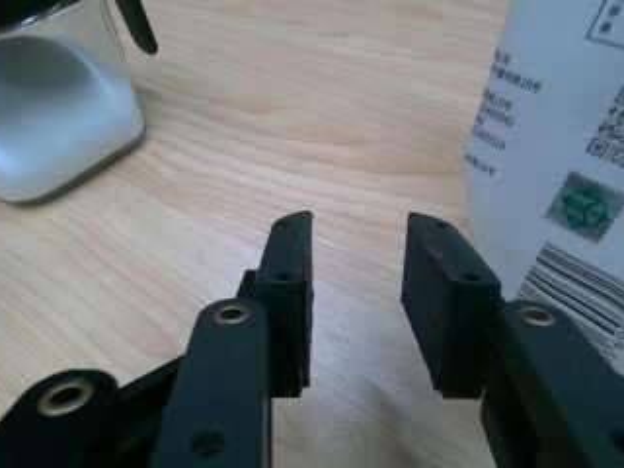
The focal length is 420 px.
Of the spot at pixel x=496, y=422 and the spot at pixel x=293, y=166, the more distant from the viewpoint is the spot at pixel x=293, y=166.
Between the spot at pixel x=615, y=359 and the spot at pixel x=402, y=71, the one closer to the camera is the spot at pixel x=615, y=359.
Looking through the camera, the spot at pixel x=90, y=355 is about 5.2 inches away.
